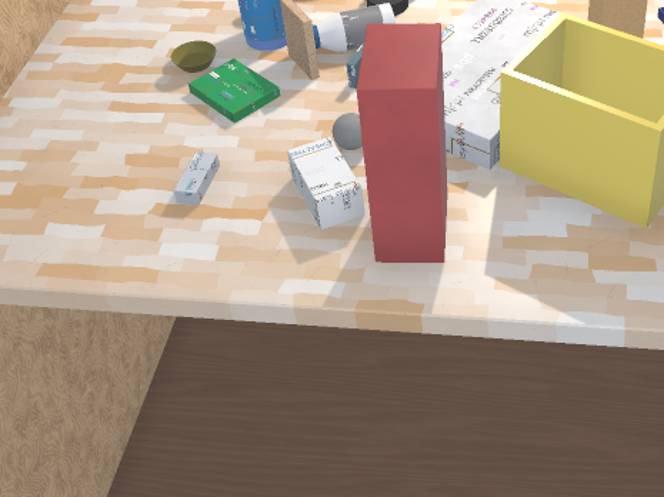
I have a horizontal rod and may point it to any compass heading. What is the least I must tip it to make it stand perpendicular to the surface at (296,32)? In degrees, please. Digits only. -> 0
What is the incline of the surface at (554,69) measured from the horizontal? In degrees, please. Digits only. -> 90
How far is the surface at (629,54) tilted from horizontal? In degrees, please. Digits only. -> 90
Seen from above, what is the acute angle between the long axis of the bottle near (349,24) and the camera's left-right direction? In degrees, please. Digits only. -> 12
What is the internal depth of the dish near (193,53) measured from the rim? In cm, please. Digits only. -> 1.3
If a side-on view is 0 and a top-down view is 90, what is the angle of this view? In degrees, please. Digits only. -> 46
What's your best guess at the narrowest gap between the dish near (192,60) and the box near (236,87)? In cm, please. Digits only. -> 1.8
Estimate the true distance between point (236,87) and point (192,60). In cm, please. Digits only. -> 10.8
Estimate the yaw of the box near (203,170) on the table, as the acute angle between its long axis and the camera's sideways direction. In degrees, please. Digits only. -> 74
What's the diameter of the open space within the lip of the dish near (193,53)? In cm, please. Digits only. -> 5.6
